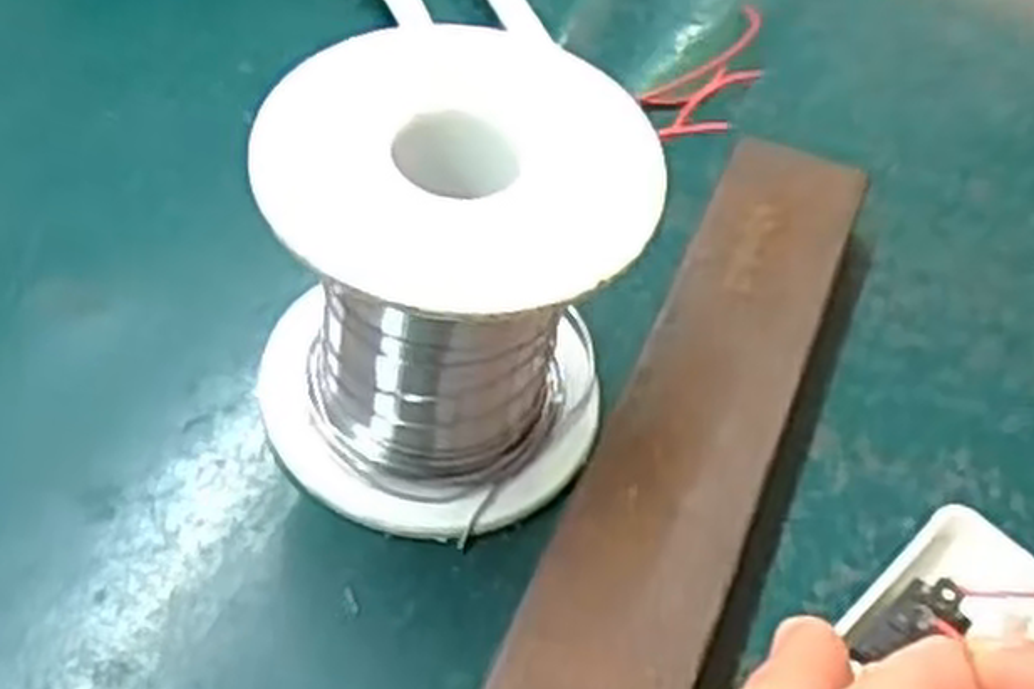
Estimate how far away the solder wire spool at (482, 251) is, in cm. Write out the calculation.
Edge pixels: (459, 25), (459, 541)
True size ≈ 9.0 cm
Size in pixels = 541 - 25 = 516 px
Focal length ≈ 1310 px
Depth = focal length × true size / size in pixels = 1310 × 9.0 / 516 = 22.8 cm
